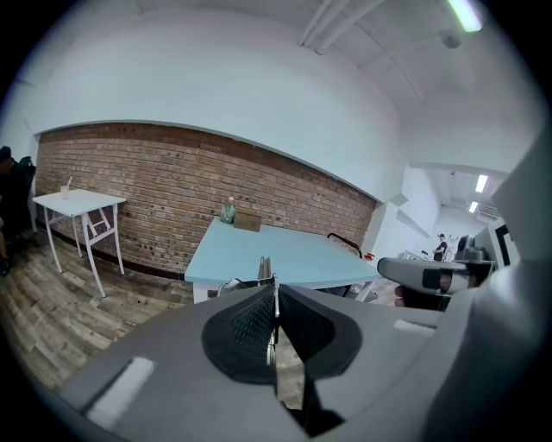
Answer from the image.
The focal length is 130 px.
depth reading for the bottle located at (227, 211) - 91.8 centimetres
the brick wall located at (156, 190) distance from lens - 84.5 centimetres
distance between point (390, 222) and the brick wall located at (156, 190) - 292.8 centimetres
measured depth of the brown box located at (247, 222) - 91.5 centimetres
